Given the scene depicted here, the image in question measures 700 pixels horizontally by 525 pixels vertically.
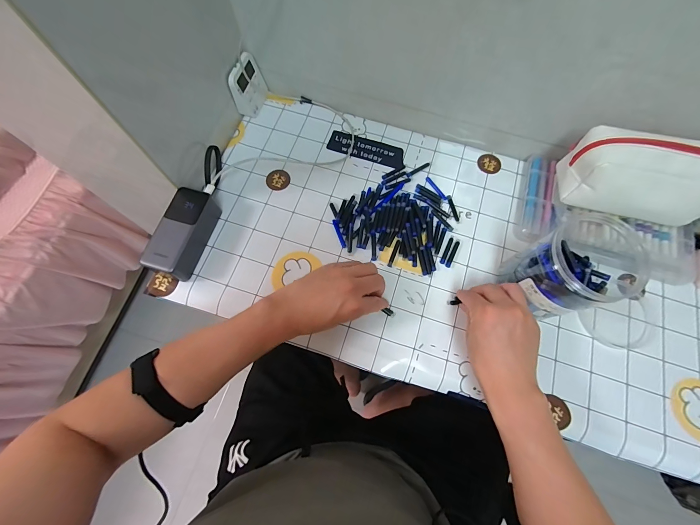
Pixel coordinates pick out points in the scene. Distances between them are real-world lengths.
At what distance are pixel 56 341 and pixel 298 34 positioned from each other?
95.6 cm

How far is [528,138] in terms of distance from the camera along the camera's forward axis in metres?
0.52

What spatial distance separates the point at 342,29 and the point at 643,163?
0.45 m

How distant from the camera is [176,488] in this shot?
97.4 cm

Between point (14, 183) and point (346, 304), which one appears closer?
point (346, 304)

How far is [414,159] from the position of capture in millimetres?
551

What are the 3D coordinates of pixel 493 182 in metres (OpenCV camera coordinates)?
(0.247, -0.138, 0.540)

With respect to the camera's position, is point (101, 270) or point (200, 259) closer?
point (200, 259)

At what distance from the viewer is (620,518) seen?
4.014ft

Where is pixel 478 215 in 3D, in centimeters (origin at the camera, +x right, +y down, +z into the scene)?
(21.2, -7.9, 51.7)

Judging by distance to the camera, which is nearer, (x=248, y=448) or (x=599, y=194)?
(x=599, y=194)

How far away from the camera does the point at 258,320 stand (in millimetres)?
359

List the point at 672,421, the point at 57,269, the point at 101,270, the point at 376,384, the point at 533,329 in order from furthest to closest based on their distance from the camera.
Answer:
the point at 376,384
the point at 101,270
the point at 57,269
the point at 672,421
the point at 533,329

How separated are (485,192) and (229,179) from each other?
0.44 meters

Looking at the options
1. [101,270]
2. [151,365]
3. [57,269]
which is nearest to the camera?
[151,365]

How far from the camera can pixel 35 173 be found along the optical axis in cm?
80.8

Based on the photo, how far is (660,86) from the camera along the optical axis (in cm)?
39.7

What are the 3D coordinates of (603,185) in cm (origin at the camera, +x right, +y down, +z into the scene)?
(33.8, -10.2, 41.6)

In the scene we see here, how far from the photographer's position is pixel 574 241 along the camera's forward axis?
1.546 feet

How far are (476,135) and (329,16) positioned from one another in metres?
0.30

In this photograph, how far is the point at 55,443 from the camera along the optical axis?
0.865 feet

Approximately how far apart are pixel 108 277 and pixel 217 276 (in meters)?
0.69

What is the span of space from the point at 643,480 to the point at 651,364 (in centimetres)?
122.9
